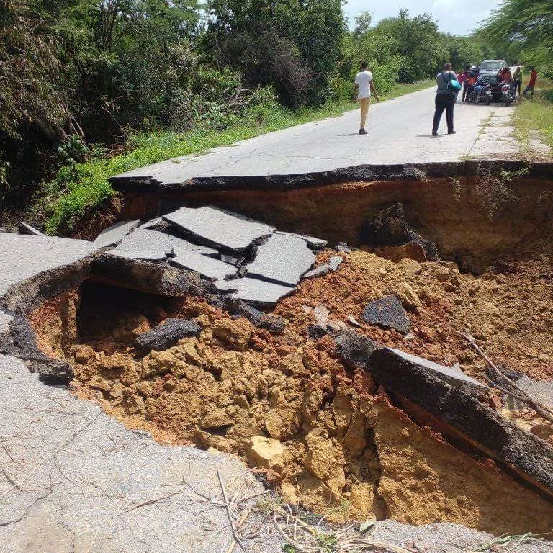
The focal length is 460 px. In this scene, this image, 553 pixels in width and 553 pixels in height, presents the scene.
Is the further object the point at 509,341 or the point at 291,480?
the point at 509,341

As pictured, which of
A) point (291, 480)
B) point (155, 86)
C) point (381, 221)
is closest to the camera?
point (291, 480)

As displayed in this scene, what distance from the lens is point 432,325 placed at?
15.6 feet

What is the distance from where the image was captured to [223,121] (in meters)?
13.1

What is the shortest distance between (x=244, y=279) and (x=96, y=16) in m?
10.8

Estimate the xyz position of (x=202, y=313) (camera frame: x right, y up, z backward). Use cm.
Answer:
(-69, -34, -424)

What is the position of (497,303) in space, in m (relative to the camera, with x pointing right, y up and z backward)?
(2.54, -0.31, -5.23)

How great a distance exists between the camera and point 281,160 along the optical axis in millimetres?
7375

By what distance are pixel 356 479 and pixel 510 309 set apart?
3.27 meters

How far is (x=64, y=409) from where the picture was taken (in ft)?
8.74

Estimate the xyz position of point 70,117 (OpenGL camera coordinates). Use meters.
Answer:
(-4.93, 3.80, -10.92)

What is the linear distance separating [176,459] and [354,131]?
32.7 feet

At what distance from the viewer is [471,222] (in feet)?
19.3

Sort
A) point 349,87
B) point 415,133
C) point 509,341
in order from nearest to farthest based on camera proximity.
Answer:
point 509,341 < point 415,133 < point 349,87

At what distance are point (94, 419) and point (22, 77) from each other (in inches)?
362

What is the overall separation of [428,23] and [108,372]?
142 feet

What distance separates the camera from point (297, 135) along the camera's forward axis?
11.1 metres

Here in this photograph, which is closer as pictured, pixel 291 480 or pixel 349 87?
pixel 291 480

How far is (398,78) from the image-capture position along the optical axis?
1256 inches

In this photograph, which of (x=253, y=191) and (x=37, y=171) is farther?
(x=37, y=171)

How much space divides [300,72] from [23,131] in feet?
32.5

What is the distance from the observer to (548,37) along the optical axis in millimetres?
17312

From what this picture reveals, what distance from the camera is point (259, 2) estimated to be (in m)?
16.7
